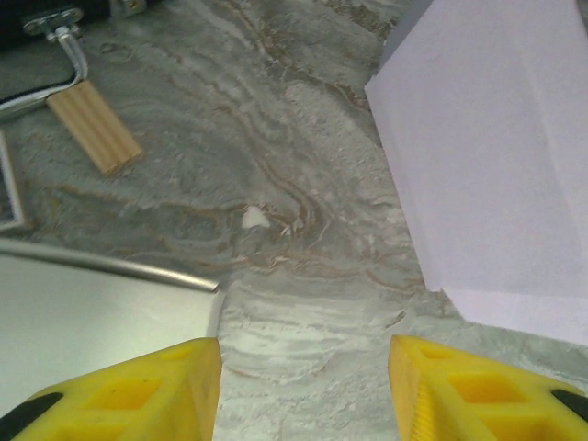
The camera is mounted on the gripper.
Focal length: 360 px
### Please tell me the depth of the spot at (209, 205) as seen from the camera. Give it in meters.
0.269 m

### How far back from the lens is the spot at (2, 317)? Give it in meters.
0.186 m

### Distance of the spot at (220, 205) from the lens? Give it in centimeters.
27.2 cm

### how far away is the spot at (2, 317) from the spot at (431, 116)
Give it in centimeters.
28.9 cm

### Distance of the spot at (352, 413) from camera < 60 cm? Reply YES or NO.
YES

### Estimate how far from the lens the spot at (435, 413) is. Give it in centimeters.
6.3 cm

